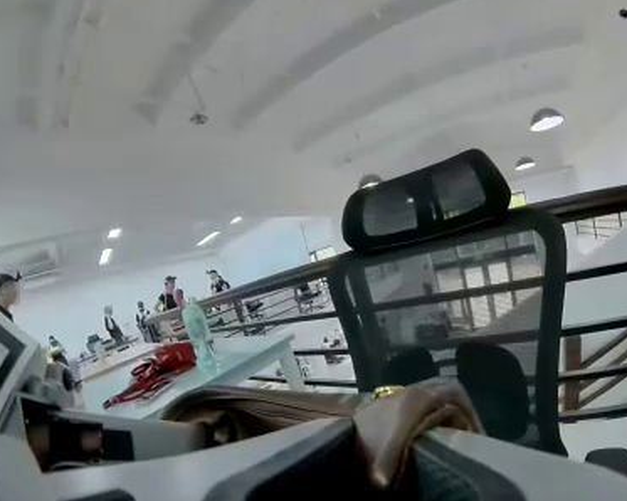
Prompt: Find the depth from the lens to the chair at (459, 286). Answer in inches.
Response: 17.2 in

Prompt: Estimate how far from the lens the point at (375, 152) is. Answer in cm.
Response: 474.7 cm

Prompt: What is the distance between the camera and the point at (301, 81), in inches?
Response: 130.1 in

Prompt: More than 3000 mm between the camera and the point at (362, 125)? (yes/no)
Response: yes

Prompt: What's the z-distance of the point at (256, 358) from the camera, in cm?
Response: 88.6 cm

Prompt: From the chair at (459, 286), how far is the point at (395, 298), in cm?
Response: 13.9 cm

